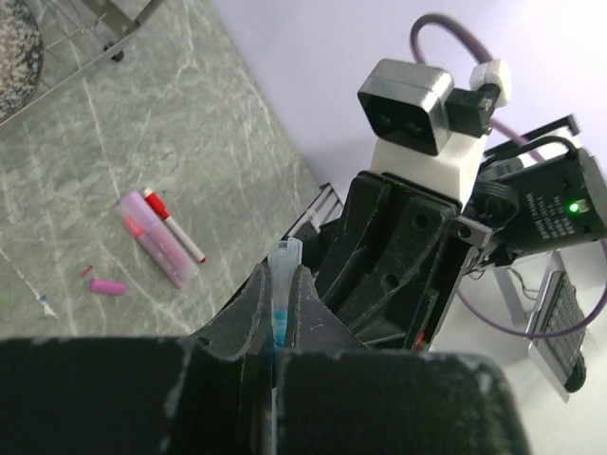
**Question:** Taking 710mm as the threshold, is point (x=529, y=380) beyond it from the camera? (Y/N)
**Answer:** Y

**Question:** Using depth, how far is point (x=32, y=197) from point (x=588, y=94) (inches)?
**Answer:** Around 32.9in

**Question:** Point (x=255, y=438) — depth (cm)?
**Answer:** Around 7.2cm

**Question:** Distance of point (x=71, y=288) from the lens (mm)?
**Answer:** Around 334mm

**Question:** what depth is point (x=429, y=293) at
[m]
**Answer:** Around 0.199m

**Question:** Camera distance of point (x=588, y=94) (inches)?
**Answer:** Around 25.4in

